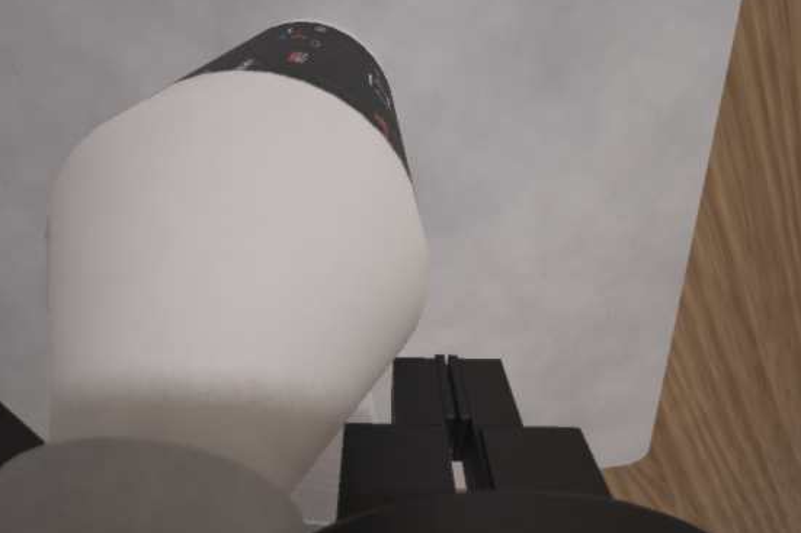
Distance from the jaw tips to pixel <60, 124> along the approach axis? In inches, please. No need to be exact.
About 4 inches

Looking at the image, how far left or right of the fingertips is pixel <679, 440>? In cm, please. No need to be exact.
Right by 20 centimeters

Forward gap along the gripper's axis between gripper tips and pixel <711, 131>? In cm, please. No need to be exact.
About 11 centimeters

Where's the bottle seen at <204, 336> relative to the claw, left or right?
Left

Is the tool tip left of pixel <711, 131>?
Yes

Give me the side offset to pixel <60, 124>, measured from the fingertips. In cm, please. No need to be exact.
Left by 15 centimeters

